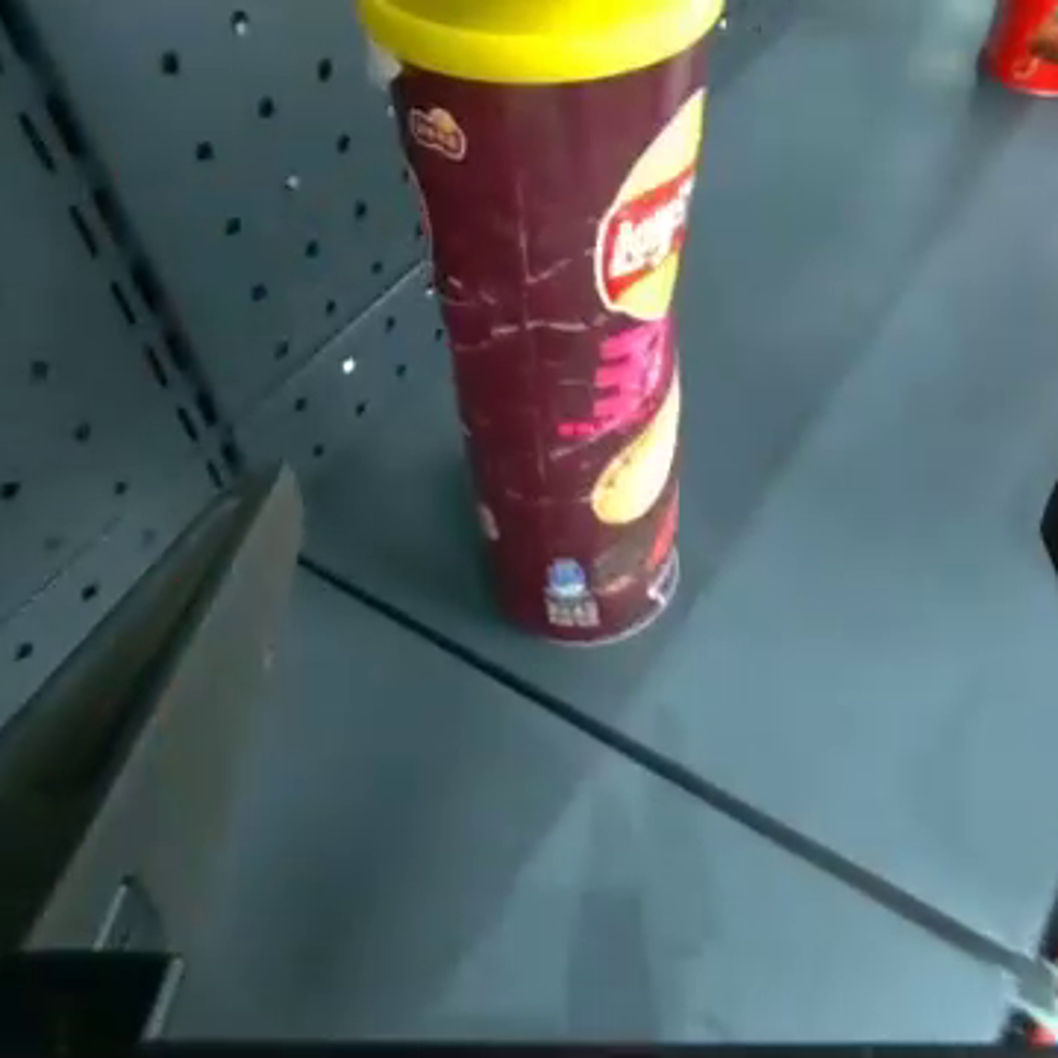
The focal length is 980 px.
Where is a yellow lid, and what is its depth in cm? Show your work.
Pixel: (512, 42)
Edge pixels: (377, 41), (695, 41)
Size in pixels = 695 - 377 = 318 px
Real size ≈ 6.1 cm
Depth = focal length · real size / size in pixels = 980 · 6.1 / 318 = 18.8 cm
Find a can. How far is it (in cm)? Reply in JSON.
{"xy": [1041, 60], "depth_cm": 52.3}
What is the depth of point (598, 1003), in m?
0.27
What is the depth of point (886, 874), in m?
0.28
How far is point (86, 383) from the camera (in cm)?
28.0
